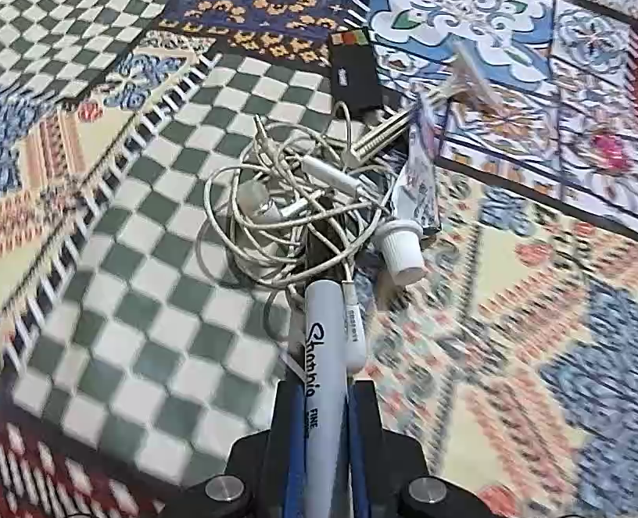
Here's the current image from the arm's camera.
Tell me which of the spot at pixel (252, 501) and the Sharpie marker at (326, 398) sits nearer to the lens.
The spot at pixel (252, 501).
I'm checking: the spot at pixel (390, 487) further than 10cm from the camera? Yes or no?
No.
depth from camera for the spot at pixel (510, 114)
About 24.3cm.
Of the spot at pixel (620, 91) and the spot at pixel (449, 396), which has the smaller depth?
The spot at pixel (449, 396).
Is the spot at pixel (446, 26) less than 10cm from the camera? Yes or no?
No.
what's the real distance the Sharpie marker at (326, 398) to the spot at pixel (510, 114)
About 20.0cm.
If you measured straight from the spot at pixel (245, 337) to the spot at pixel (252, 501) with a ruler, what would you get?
About 9.0cm.
